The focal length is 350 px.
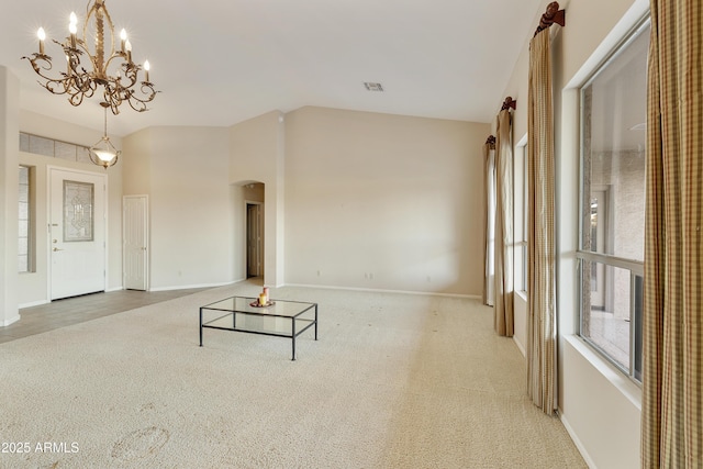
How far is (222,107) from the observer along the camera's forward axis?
658 cm

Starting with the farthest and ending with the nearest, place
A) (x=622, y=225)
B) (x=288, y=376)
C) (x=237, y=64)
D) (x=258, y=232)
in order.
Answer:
(x=258, y=232) → (x=237, y=64) → (x=288, y=376) → (x=622, y=225)

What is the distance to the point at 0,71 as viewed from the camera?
432 cm

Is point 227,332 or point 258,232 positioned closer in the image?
point 227,332

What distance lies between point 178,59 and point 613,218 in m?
5.24

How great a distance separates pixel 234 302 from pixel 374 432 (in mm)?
2531

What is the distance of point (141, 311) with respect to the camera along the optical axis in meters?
5.31

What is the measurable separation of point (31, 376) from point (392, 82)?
17.5 ft

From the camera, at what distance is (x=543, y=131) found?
7.87ft

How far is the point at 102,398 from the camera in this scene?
2631 millimetres

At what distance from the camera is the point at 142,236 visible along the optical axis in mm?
7000

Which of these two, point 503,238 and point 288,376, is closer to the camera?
point 288,376

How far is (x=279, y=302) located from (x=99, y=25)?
307 cm

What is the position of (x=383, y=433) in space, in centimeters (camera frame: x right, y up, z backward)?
(21, -127, -221)

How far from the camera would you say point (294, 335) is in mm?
3355

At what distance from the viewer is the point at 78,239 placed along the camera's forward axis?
6348 millimetres

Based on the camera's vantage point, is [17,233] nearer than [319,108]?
Yes

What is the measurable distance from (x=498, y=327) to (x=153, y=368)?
3.81 metres

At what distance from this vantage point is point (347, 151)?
282 inches

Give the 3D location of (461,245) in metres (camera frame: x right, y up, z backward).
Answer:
(2.10, -0.21, -6.57)

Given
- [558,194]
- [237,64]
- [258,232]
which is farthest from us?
[258,232]

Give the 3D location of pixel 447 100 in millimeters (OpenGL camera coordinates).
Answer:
(1535, 2140, -5520)

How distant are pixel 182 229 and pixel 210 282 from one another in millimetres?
1286
